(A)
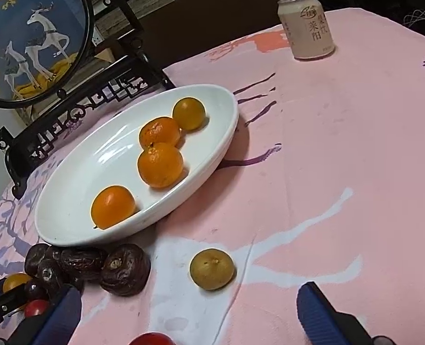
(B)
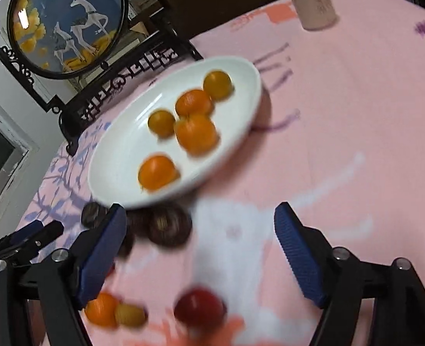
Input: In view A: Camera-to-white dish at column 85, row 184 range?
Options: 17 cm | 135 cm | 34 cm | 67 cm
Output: 34 cm
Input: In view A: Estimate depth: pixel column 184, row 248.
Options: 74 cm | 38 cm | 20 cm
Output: 20 cm
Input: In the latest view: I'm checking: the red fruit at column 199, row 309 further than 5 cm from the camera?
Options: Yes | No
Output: Yes
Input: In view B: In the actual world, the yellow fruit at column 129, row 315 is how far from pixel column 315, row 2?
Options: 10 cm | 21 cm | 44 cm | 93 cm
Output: 44 cm
